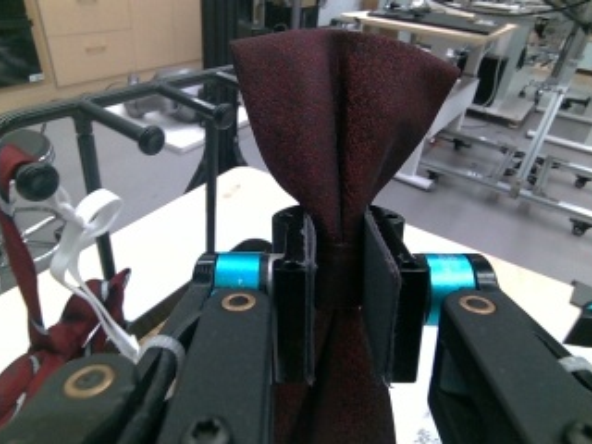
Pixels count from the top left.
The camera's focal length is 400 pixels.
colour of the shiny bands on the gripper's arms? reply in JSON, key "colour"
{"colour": "bright blue"}

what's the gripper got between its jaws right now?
It's pinching a piece of dark red fabric, gathered in the middle like a bow tie.

Depth to the white elastic strap seen at (84, 230), please. (Unit: millimeters)
168 mm.

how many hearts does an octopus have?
An octopus has three hearts.

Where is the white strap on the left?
It's hanging from the black rack, next to some hanging red fabric.

